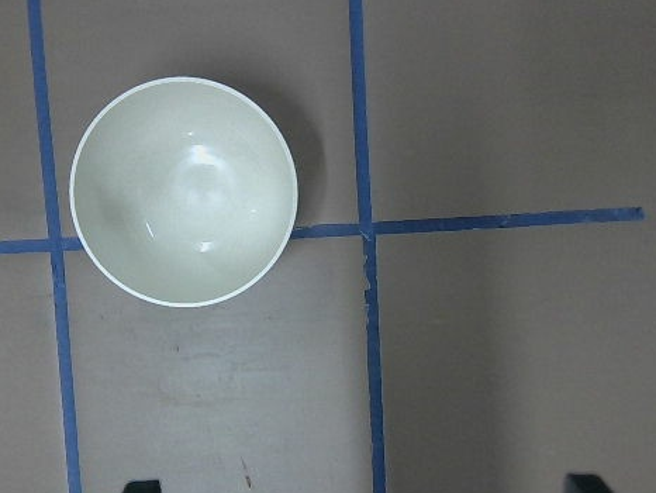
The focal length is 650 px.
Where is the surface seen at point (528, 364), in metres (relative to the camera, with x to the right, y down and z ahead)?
(0.153, 0.090, 0.503)

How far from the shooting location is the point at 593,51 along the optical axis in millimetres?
487

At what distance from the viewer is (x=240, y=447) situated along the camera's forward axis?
0.507 meters

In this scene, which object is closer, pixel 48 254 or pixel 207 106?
pixel 207 106

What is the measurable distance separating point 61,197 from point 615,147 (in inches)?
16.51

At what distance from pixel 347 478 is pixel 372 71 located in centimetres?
31.2

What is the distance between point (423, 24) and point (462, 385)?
0.272 m

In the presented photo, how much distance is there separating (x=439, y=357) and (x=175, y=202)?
234 millimetres

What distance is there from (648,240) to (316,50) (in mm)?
286

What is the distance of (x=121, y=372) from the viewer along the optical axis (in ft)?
1.651

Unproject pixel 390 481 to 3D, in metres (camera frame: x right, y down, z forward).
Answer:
(0.049, 0.183, 0.509)

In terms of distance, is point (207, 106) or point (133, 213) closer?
point (207, 106)

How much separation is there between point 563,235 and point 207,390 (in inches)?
11.65

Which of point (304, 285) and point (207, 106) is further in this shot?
point (304, 285)

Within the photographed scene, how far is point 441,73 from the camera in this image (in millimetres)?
487

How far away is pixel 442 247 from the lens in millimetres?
496

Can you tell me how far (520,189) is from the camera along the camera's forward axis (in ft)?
1.618

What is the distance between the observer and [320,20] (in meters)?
0.484

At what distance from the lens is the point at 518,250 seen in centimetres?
49.6

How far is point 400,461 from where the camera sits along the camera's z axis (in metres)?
0.508

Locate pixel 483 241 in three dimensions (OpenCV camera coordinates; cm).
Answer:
(11.7, -0.4, 49.6)
